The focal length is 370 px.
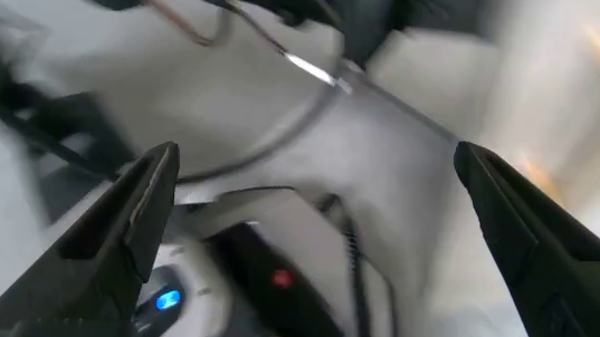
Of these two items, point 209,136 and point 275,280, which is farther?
point 209,136

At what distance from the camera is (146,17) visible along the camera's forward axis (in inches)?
25.85

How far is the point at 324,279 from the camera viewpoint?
653 mm

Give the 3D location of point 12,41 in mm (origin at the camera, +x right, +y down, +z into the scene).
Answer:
(-470, -208, 573)

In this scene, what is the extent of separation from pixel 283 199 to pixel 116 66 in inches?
16.33

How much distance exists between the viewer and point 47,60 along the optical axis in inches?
24.27

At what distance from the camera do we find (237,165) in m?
1.016

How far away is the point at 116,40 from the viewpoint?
65.6 cm

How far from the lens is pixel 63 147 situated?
1.689 feet

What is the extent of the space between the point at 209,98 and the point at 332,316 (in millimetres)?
550

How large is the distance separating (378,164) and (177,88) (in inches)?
19.71

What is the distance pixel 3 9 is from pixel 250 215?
1.724 feet

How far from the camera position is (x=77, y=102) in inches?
21.89

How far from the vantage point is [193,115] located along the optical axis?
86.1cm

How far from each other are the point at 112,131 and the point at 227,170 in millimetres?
489

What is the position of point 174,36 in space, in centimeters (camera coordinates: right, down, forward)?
(-24.9, -26.3, 70.9)

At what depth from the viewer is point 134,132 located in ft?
2.644

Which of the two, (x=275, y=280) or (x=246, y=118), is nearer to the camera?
(x=275, y=280)

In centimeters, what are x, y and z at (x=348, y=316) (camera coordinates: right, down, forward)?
(8.1, 25.1, 62.2)

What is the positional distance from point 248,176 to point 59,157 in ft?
1.694

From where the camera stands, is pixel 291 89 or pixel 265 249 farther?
pixel 291 89
